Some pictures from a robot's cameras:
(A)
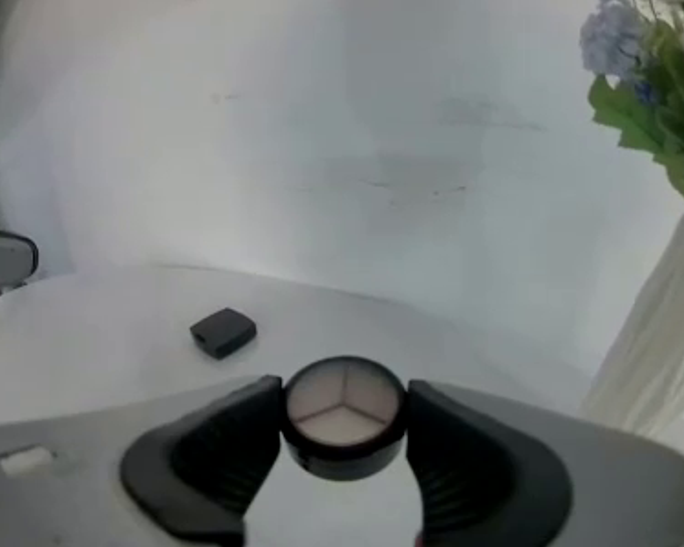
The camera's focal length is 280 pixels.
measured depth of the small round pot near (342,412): 3.8 in.
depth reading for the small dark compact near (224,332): 12.7 in.
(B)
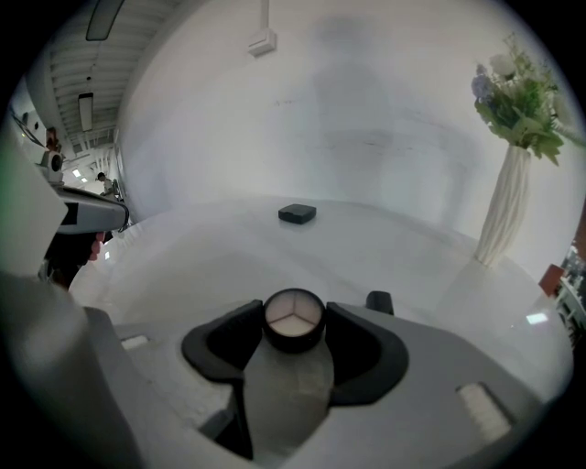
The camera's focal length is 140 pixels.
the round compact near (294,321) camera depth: 3.5 in.
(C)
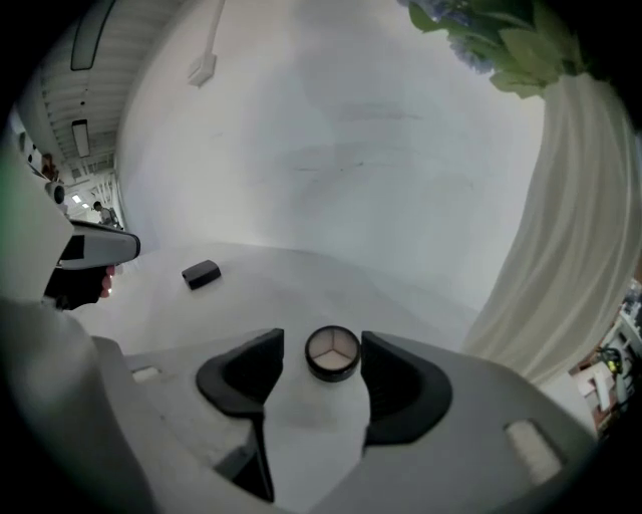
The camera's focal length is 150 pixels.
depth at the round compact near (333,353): 4.5 in.
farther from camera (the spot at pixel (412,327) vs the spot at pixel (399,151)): The spot at pixel (399,151).
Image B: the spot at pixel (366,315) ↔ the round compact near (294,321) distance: 1.9 in.
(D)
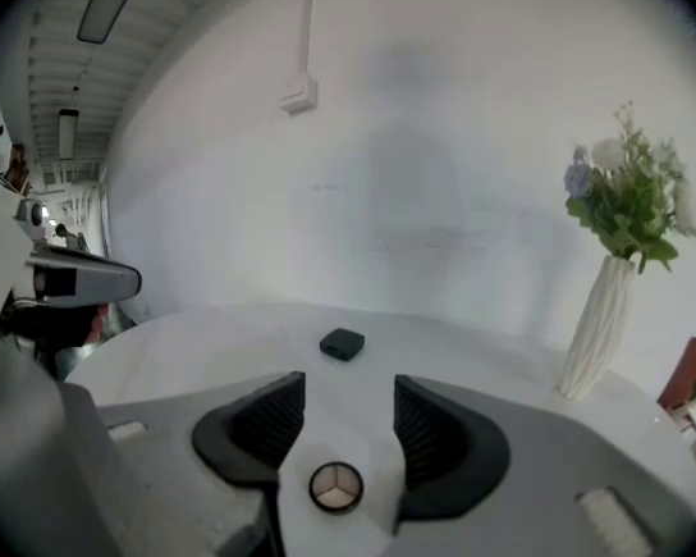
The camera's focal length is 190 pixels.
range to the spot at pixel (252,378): 10.8 in.
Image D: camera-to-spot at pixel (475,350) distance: 12.6 in.
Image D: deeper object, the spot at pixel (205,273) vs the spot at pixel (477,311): The spot at pixel (205,273).
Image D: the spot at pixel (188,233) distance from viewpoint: 27.7 in.
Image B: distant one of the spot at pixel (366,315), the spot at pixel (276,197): The spot at pixel (276,197).
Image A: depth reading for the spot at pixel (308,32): 11.8 in.
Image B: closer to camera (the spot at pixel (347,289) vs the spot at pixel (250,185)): The spot at pixel (347,289).
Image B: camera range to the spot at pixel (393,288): 5.1 in.
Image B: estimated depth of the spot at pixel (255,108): 14.6 in.
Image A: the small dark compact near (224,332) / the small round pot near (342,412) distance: 10.6 in.
